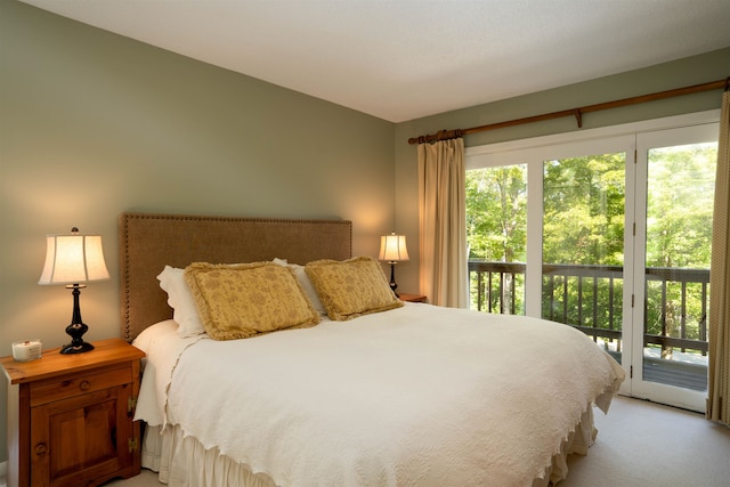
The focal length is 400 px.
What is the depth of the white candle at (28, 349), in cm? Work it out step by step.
Edge pixels: (11, 351), (42, 351)
Physical size ≈ 14.9 cm
Apparent size = 42 - 11 = 31 px
Depth = focal length * physical size / apparent size = 400 * 14.9 / 31 = 192.3 cm
